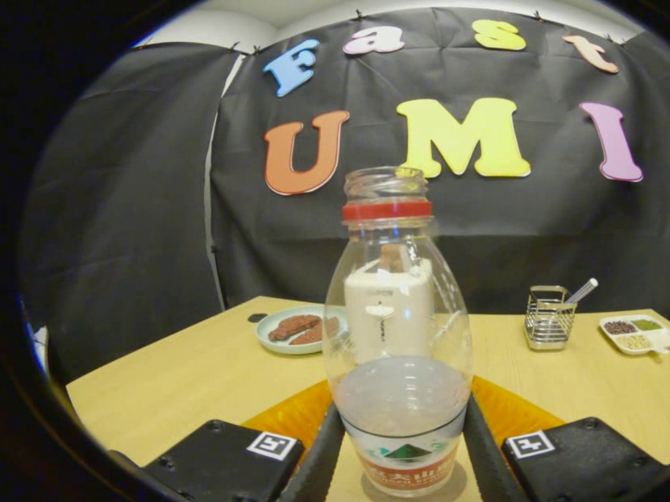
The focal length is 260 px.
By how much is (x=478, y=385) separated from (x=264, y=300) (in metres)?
0.767

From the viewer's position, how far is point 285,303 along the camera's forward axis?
75.4cm

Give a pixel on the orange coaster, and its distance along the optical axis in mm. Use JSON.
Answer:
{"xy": [515, 412], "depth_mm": 70}

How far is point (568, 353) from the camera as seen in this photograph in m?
0.254

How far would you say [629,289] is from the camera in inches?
13.89

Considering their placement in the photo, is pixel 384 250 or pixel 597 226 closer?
pixel 384 250

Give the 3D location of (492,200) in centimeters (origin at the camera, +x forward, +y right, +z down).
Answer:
(54.6, 36.8, -15.1)

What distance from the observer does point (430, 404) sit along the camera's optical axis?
77mm

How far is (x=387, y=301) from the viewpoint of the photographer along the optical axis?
0.280ft

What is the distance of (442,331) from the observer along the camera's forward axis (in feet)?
0.274

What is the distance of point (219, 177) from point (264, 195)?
31.2 centimetres

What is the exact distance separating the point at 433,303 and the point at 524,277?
23.75 inches

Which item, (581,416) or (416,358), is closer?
(416,358)

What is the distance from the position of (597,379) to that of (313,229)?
79.5 cm

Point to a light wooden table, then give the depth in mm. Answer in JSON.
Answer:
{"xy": [201, 376], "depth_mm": 351}

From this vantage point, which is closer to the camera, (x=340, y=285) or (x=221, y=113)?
(x=340, y=285)

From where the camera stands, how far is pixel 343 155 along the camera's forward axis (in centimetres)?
74.9

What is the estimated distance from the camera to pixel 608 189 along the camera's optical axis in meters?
0.373

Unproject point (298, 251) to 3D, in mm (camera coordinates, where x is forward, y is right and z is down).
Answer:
(842, -117, 2)

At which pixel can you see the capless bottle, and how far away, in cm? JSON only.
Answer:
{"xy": [398, 352], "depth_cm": 8.2}
